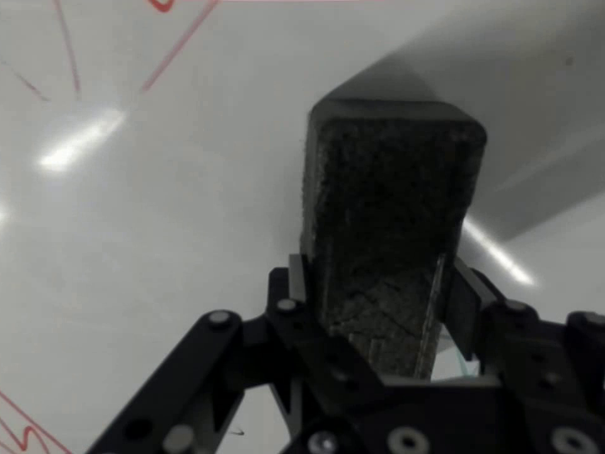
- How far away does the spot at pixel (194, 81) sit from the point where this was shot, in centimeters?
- 14.2 centimeters.
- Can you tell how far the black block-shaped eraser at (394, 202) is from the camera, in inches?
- Depth: 5.0 inches.
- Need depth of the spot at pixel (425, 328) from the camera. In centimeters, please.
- I'd say 14.6 centimeters.
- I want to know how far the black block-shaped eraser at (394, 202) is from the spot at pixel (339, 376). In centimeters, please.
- I'd say 5.7 centimeters.
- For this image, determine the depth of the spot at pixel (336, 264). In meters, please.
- 0.135 meters, roughly.
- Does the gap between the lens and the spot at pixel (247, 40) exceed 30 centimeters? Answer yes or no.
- No
